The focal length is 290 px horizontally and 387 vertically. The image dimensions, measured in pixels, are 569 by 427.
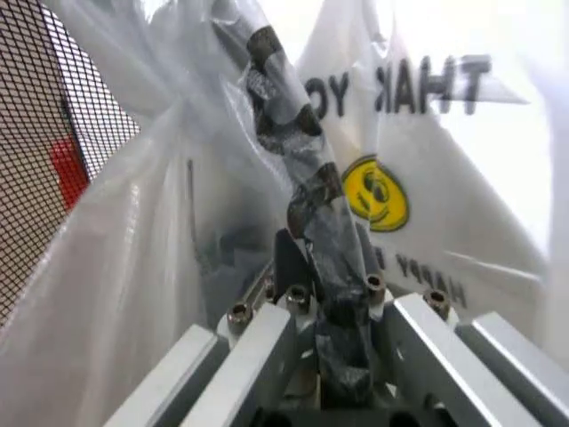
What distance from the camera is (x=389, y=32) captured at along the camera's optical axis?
10.39 inches

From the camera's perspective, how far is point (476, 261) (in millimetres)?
225

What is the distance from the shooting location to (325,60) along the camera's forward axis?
0.980 ft

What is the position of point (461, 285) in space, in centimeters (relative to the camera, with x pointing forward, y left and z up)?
(24.0, -15.1, -4.5)

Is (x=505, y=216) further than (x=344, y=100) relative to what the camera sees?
No

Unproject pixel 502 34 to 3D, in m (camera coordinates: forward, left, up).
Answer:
(0.230, -0.178, 0.107)

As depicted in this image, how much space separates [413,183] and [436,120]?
0.156 ft

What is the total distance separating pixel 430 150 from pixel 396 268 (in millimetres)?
103

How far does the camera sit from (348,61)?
301 millimetres

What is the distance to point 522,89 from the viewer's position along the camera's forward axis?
203 millimetres

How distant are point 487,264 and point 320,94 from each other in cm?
19.1

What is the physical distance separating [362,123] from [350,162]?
0.04 m

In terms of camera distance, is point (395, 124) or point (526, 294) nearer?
point (526, 294)

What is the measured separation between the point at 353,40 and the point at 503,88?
139mm

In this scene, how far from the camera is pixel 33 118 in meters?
0.70

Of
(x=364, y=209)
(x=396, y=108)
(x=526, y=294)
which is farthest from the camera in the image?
(x=364, y=209)

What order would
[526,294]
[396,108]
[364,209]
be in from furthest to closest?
1. [364,209]
2. [396,108]
3. [526,294]

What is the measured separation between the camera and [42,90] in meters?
0.70

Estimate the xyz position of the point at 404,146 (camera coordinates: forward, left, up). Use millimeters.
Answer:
(260, -111, 45)

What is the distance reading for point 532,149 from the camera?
0.20 metres

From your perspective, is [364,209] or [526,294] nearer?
[526,294]

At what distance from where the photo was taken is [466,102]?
0.707 ft

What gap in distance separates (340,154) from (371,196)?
0.05m
